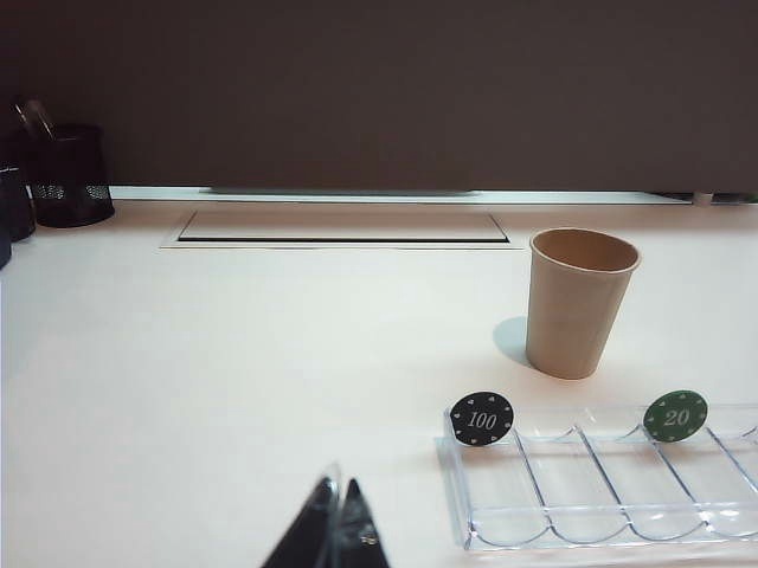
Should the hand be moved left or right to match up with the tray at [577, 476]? right
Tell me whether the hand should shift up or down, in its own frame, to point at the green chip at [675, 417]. down
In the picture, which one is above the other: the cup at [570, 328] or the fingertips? the cup at [570, 328]
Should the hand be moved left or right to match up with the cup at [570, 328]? right
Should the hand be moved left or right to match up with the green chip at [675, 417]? right
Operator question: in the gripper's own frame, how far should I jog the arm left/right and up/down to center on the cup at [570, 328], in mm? right by 131 / down by 125
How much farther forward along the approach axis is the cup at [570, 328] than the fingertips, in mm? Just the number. 245
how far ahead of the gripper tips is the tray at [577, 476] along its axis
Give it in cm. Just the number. 15.4
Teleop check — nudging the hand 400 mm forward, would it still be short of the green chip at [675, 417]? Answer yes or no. no
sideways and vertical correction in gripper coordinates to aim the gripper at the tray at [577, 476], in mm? right by 116 / down by 167
